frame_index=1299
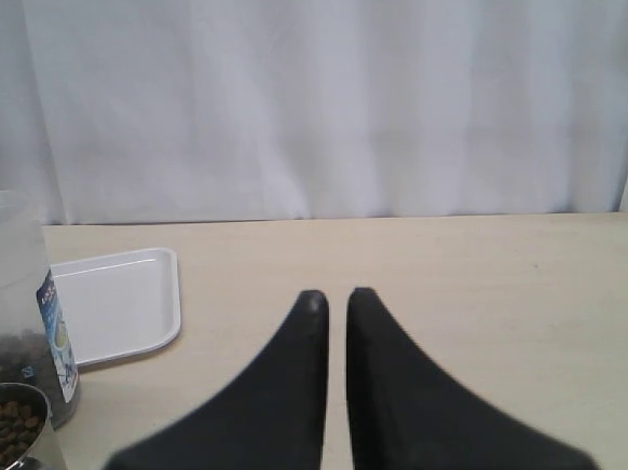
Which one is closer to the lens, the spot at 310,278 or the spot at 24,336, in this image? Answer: Looking at the spot at 310,278 and the spot at 24,336, the camera sits closer to the spot at 24,336.
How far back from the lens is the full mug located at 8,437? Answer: The full mug located at 8,437 has a depth from the camera of 32.7 cm.
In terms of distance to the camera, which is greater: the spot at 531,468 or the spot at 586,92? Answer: Of the spot at 531,468 and the spot at 586,92, the camera is farther from the spot at 586,92.
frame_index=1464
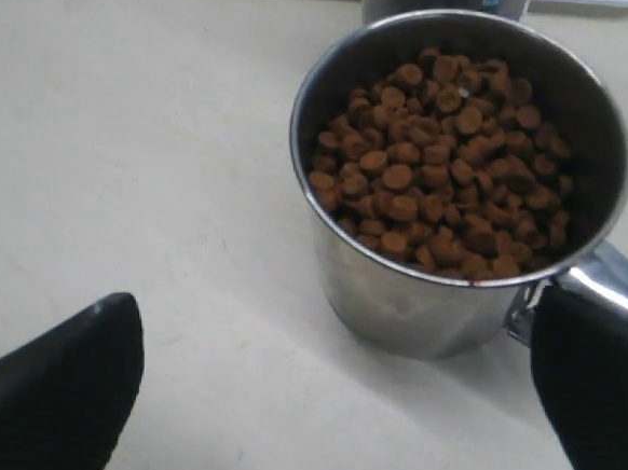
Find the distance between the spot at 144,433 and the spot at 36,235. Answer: The 3D distance between the spot at 144,433 and the spot at 36,235 comes to 9.4 cm.
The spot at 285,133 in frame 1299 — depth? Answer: The distance between the lens and the spot at 285,133 in frame 1299 is 67.1 cm.
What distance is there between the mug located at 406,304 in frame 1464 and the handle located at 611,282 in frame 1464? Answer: The real-world distance between the mug located at 406,304 in frame 1464 and the handle located at 611,282 in frame 1464 is approximately 4.9 cm.
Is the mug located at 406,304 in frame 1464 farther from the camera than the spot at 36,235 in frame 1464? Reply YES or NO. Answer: NO
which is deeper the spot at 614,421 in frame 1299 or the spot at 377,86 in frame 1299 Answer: Between the spot at 377,86 in frame 1299 and the spot at 614,421 in frame 1299, the one that lies farther from the camera is the spot at 377,86 in frame 1299.
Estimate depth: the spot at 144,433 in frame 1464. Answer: Along the camera's viewing axis, the spot at 144,433 in frame 1464 is 18.1 cm out.
